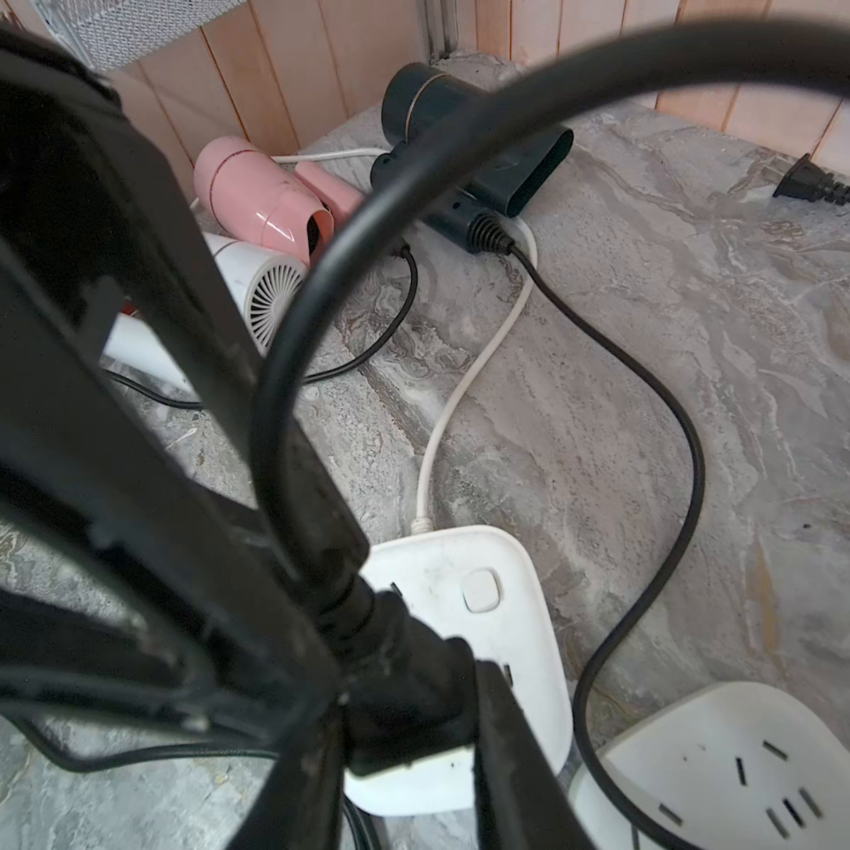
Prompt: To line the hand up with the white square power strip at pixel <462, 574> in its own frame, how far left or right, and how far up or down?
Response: Right 20 mm, then down 64 mm.

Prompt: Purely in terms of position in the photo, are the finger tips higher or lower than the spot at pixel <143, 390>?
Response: Lower.

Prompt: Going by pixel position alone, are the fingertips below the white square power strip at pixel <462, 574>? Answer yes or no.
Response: Yes.

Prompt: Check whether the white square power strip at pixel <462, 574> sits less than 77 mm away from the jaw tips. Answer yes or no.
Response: No.

